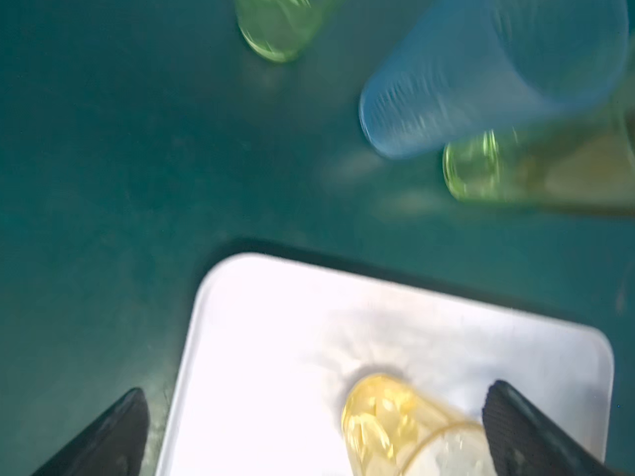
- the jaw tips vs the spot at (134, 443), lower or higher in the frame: higher
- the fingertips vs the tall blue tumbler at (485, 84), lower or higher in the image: lower
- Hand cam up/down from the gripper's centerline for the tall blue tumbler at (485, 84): up
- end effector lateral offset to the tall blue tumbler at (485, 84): right: 76 mm
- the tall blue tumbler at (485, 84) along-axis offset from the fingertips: 89 mm
